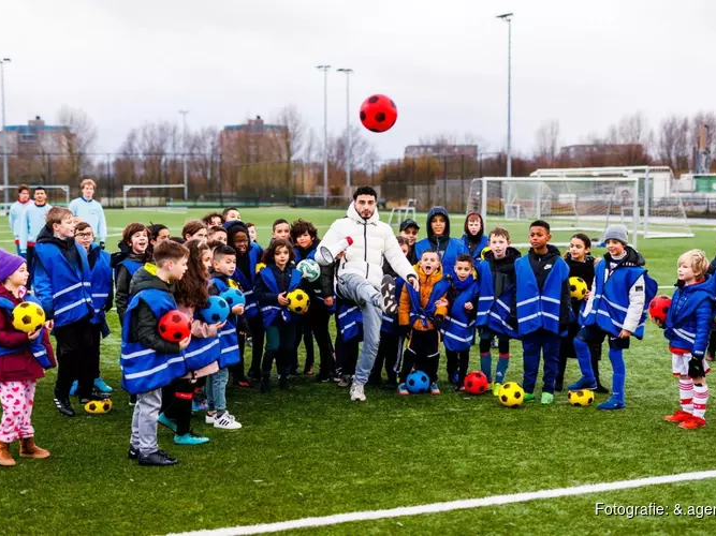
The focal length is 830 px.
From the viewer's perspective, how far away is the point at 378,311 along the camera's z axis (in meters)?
8.06

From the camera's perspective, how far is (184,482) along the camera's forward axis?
5.77 m

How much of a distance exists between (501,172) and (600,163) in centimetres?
1830

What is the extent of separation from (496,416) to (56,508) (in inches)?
154

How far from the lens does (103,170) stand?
71221mm

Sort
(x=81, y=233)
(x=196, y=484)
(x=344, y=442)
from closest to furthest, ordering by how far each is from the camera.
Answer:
(x=196, y=484) → (x=344, y=442) → (x=81, y=233)

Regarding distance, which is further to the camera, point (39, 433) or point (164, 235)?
point (164, 235)

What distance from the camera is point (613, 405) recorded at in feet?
25.8

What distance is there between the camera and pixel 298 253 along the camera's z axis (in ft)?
30.0

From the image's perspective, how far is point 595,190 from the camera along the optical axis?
102 ft

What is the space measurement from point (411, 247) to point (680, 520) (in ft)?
16.1

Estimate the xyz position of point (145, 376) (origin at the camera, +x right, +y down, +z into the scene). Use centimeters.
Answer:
(-153, 78, 597)

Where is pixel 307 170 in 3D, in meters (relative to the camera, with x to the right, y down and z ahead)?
(-4.79, -9.23, 78.84)

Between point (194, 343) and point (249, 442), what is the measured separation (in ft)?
3.19

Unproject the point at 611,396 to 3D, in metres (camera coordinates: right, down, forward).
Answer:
(2.51, 1.27, 8.25)

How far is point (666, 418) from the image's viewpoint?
7434mm

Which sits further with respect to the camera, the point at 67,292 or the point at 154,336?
the point at 67,292

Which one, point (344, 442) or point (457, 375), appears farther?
point (457, 375)

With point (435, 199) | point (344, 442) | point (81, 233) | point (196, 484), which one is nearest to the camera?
point (196, 484)

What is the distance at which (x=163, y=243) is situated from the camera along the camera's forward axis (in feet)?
19.9

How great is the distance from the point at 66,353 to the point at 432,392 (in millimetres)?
3560

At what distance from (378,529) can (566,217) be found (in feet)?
94.8

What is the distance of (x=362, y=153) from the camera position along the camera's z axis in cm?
7950
